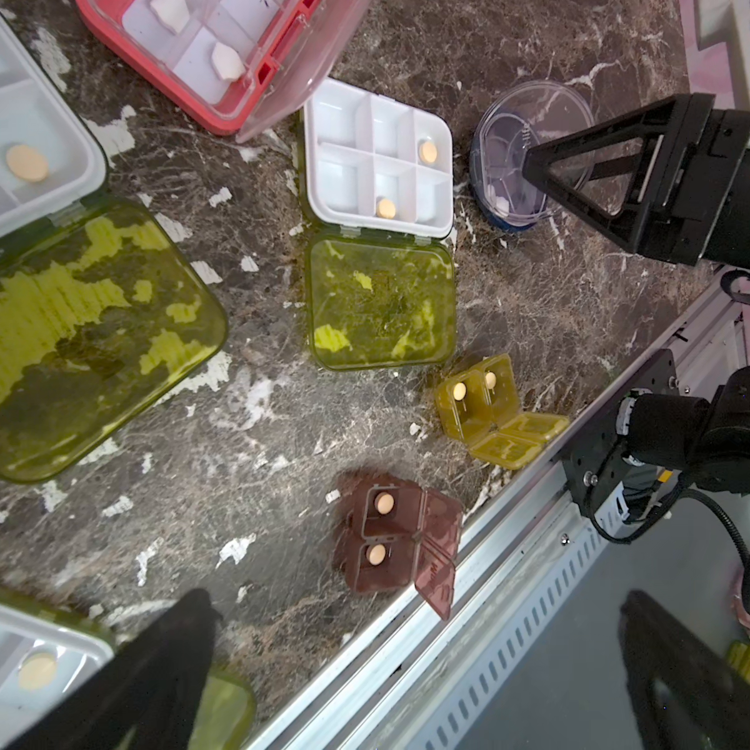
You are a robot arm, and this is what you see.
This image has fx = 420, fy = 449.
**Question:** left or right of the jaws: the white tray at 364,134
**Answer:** Confirmed: left.

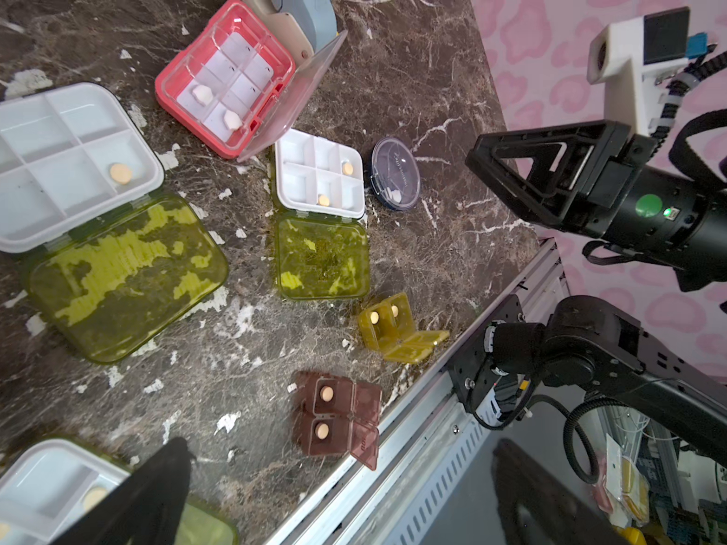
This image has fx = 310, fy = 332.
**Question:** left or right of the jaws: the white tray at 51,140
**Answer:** Confirmed: left.

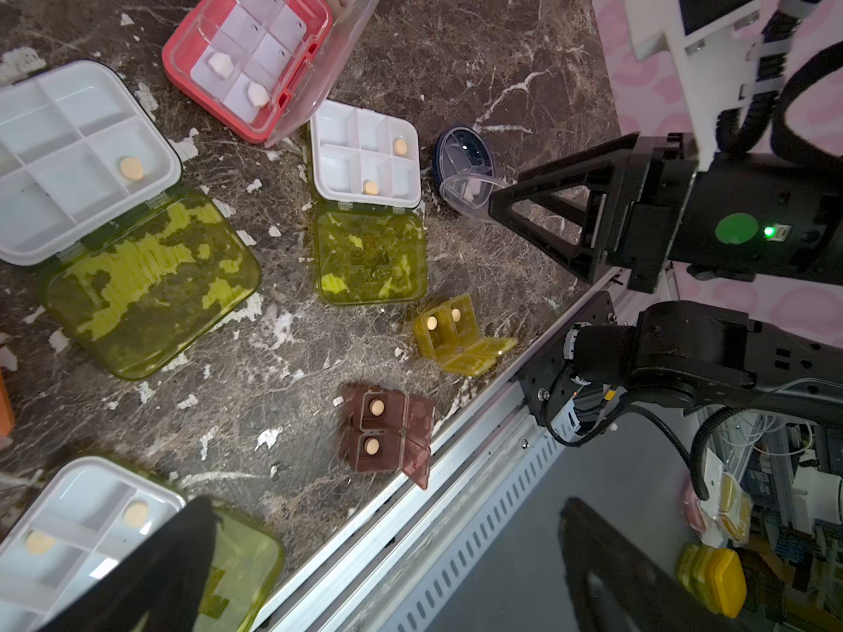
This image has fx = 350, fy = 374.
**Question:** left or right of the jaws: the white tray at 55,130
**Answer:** Confirmed: left.

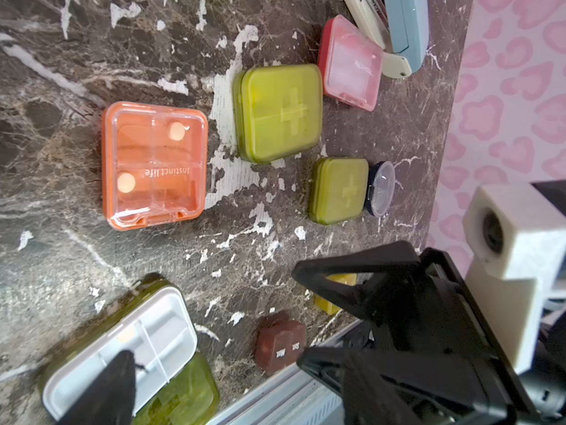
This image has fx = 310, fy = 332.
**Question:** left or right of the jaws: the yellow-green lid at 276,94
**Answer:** Confirmed: right.

